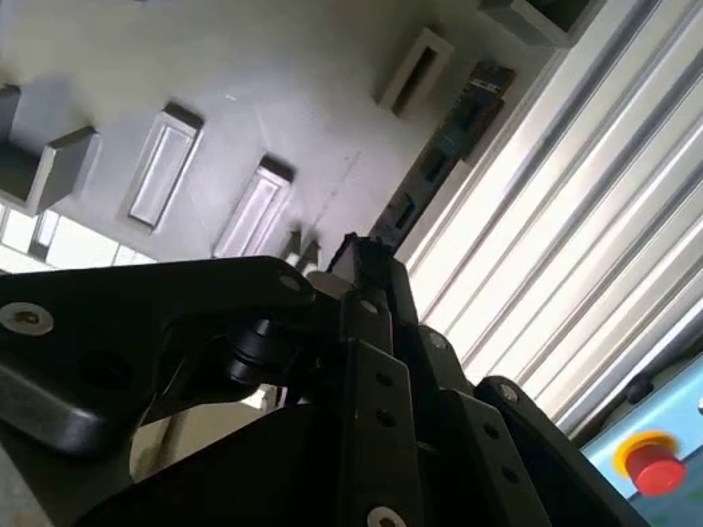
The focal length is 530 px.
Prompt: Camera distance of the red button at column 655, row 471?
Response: The red button at column 655, row 471 sits about 29.6 cm away.

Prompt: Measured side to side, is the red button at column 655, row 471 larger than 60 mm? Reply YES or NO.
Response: NO.

